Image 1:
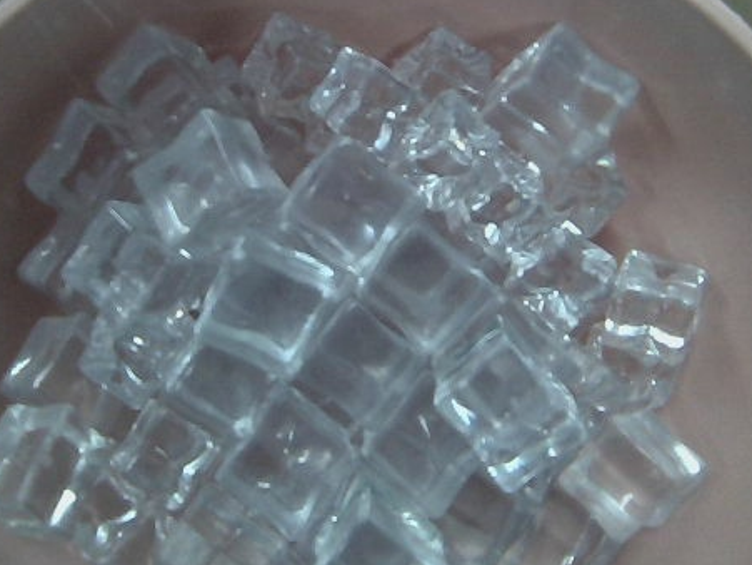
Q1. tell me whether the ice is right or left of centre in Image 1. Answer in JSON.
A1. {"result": "right"}

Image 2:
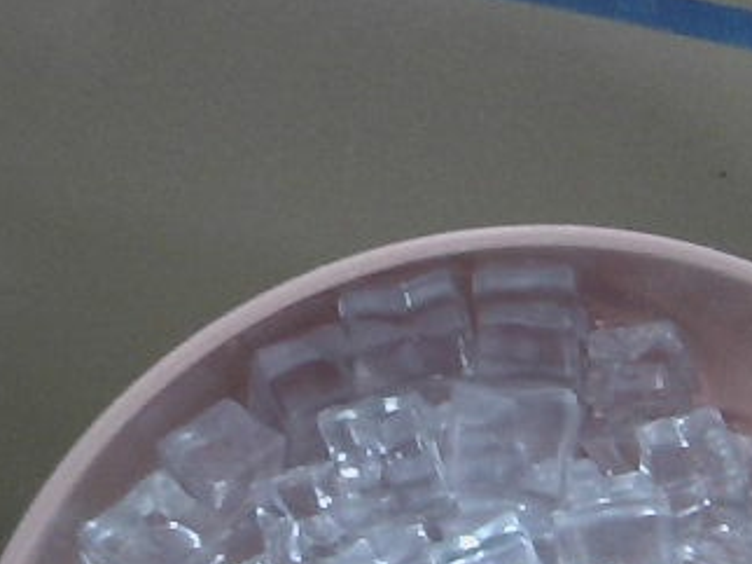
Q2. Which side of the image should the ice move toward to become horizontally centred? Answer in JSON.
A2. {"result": "right"}

